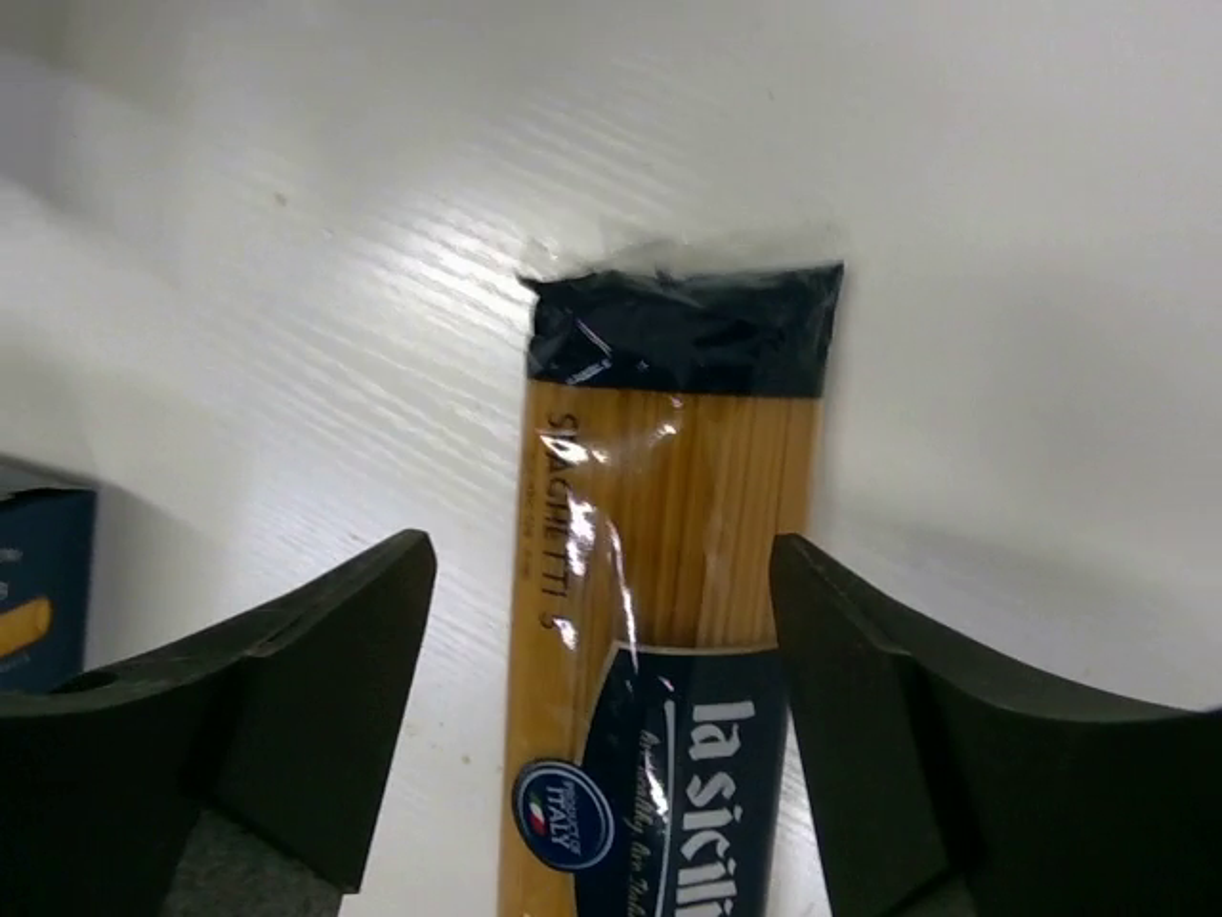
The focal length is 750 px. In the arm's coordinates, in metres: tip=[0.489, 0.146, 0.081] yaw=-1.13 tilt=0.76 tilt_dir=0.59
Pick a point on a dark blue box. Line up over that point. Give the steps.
Dark blue box: at (48, 514)
Spot straight below the gripper: (622, 518)
Offset right in the image: about -0.175 m
Offset up in the image: about -0.008 m
Image right, in the arm's axes = (cos(yaw), sin(yaw)) = (cos(-1.13), sin(-1.13)) = (0.427, -0.904)
Image up, in the arm's axes = (-sin(yaw), cos(yaw)) = (0.904, 0.427)
Move = offset right * image right + offset up * image up = -0.175 * (0.427, -0.904) + (-0.008) * (0.904, 0.427) = (-0.082, 0.155) m
Target = tip + move = (0.489, 0.146) + (-0.082, 0.155) = (0.407, 0.301) m
Length of the move = sqrt((-0.082)^2 + 0.155^2) = 0.175 m
Already lined up (within 0.02 m)? 0.175 >= 0.02, so no
